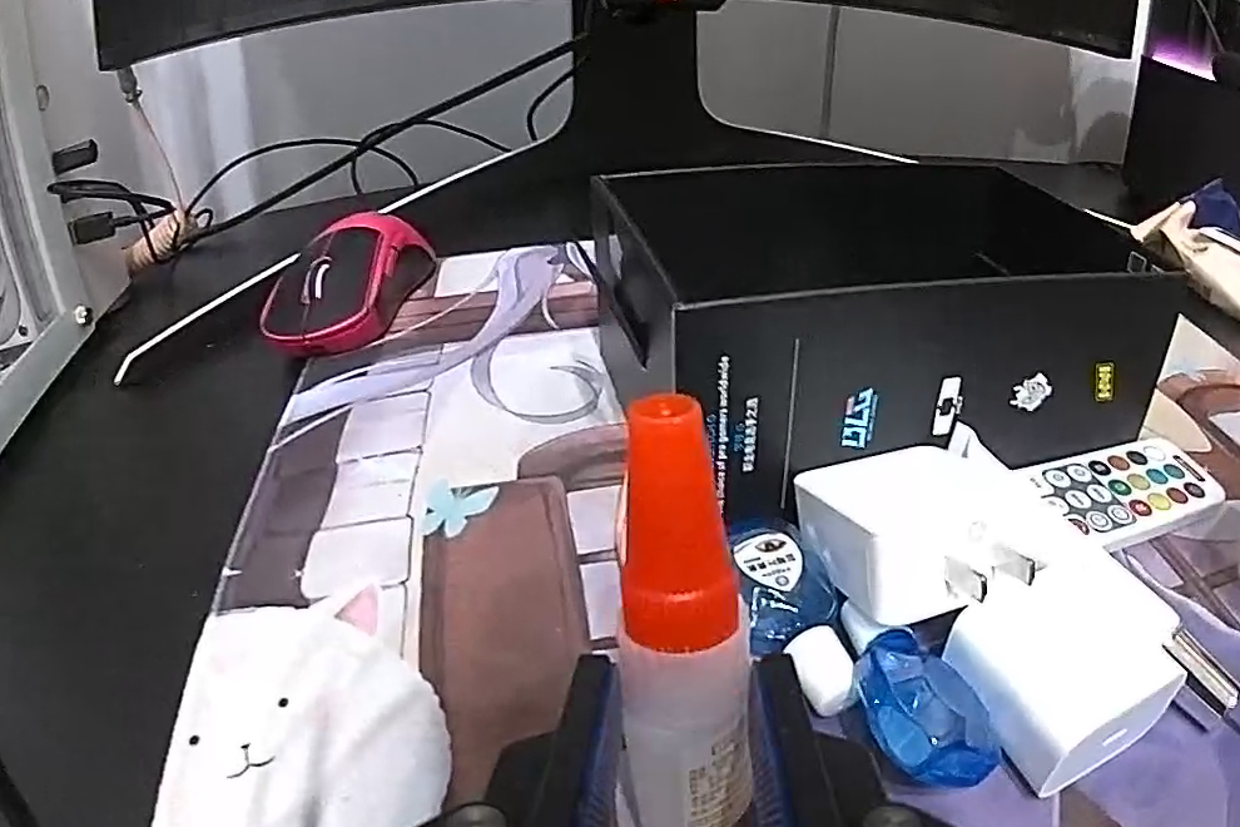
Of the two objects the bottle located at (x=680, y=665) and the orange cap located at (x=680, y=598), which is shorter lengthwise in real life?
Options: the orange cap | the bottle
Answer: the orange cap
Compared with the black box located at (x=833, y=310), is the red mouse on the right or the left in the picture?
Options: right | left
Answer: left
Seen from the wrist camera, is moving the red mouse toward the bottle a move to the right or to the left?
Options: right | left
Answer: right
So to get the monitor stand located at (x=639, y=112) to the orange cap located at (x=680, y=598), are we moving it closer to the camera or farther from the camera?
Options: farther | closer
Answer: closer
